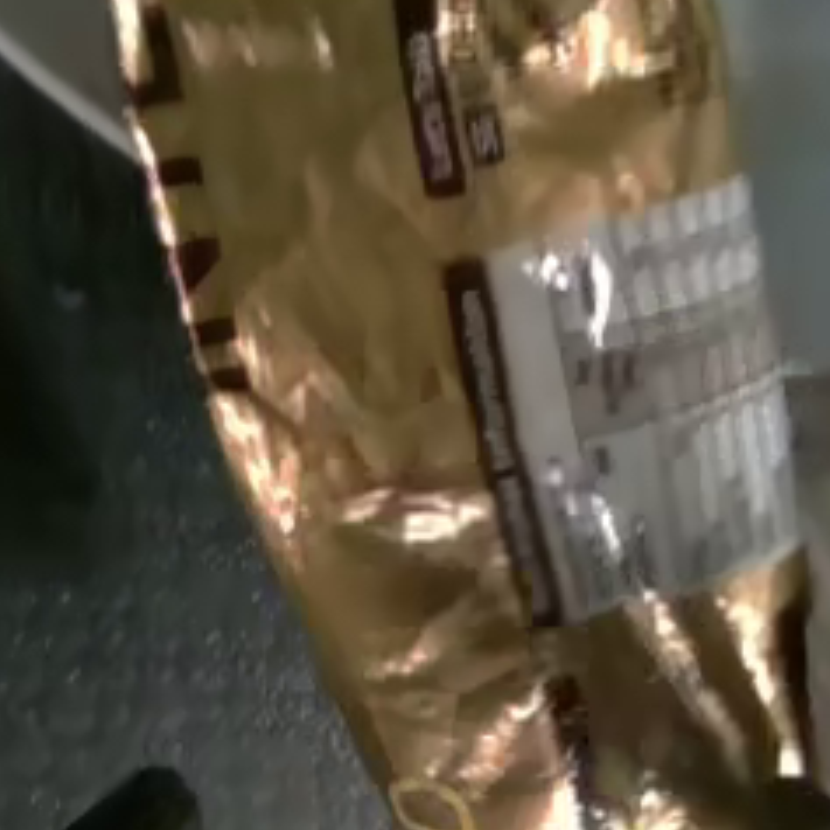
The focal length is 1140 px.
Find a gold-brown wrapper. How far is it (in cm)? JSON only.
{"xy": [425, 54], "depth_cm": 7.7}
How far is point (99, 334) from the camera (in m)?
0.111
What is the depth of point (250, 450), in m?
0.087
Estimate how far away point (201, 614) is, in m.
0.121
